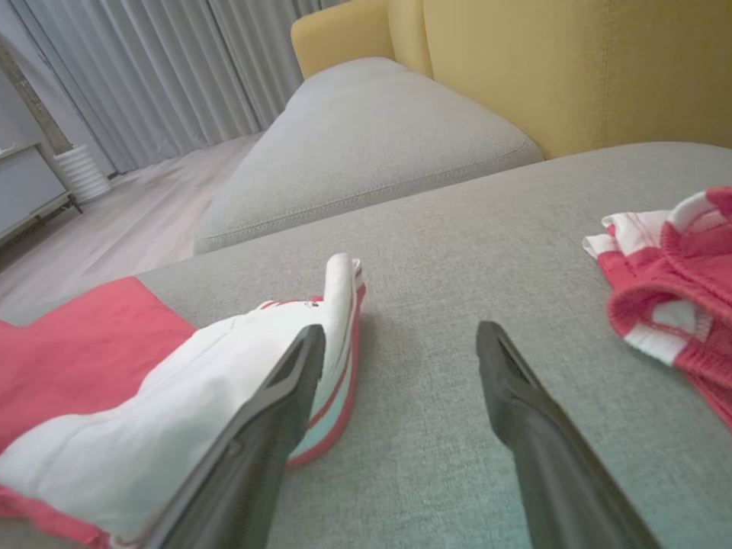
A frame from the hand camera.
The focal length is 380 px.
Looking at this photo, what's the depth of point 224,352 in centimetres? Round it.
About 16cm

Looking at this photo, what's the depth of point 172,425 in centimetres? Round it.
About 12cm

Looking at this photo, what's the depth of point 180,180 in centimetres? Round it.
About 270cm

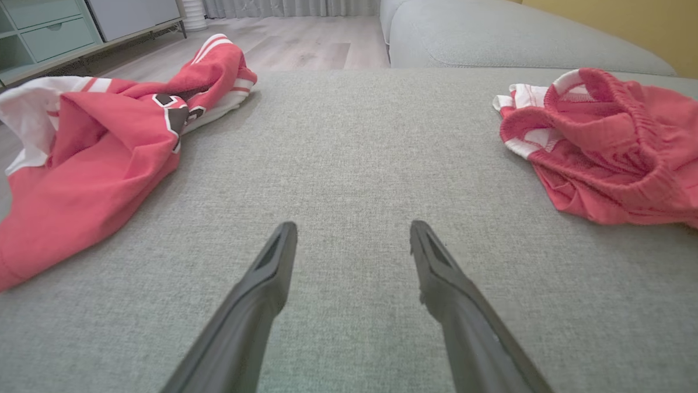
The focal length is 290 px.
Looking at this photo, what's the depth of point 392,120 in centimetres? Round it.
About 26cm

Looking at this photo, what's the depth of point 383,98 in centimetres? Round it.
About 30cm

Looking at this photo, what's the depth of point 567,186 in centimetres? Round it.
About 17cm

